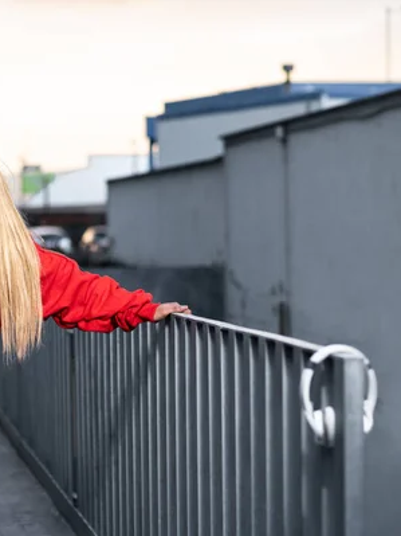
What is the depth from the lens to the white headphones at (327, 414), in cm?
287.5
